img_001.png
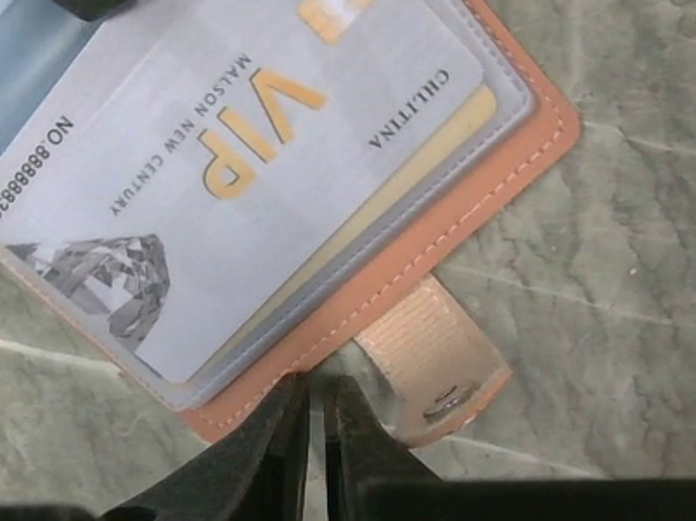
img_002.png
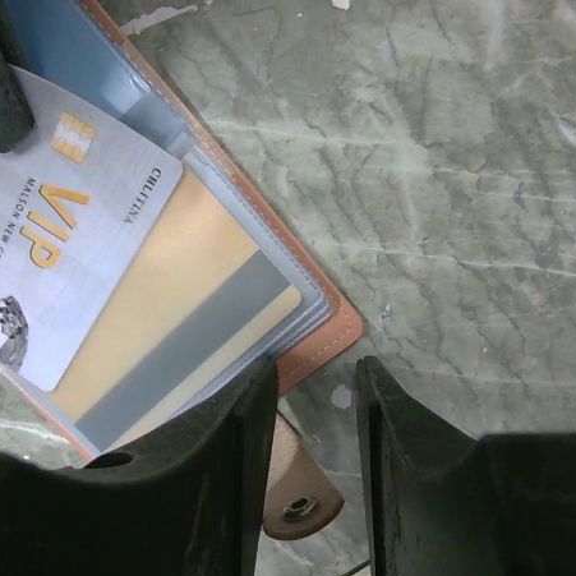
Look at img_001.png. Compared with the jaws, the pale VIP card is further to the left in the image.
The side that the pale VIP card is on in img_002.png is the left.
